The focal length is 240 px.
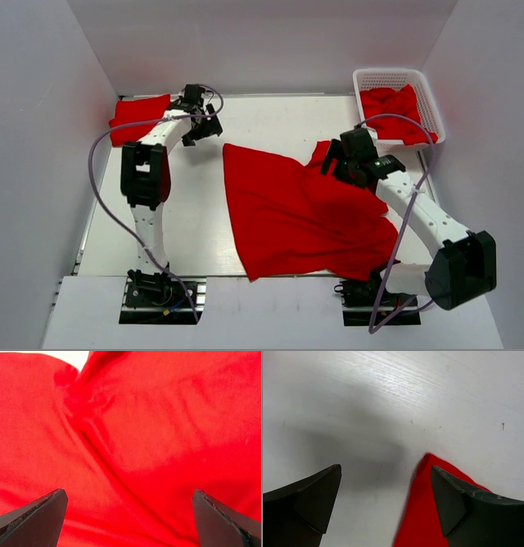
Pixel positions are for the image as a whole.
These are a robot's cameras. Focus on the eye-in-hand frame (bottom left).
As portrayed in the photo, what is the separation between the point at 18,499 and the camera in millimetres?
333

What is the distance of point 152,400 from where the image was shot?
0.860ft

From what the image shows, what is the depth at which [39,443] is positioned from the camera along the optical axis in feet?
1.019

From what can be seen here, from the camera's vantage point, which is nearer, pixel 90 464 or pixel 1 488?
pixel 90 464

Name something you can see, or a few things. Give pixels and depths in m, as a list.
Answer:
- creased cloth (157, 430): 0.264 m

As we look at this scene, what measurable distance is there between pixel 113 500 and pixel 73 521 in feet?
0.223

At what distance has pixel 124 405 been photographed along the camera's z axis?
0.891 feet

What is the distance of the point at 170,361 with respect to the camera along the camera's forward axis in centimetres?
25.1

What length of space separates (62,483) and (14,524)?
225 mm

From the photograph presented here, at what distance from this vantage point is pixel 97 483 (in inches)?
11.52

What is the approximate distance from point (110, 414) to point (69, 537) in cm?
17.3

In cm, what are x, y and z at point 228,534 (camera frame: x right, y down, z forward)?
(3.9, 3.4, 9.0)

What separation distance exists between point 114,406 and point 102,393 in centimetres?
2.0

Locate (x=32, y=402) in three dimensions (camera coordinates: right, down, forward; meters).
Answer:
(-0.122, -0.057, 0.304)

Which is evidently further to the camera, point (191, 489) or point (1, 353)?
point (1, 353)

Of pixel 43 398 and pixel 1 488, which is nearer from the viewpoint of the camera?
pixel 43 398

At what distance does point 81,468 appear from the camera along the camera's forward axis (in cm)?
29.9

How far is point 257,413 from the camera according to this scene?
232 mm
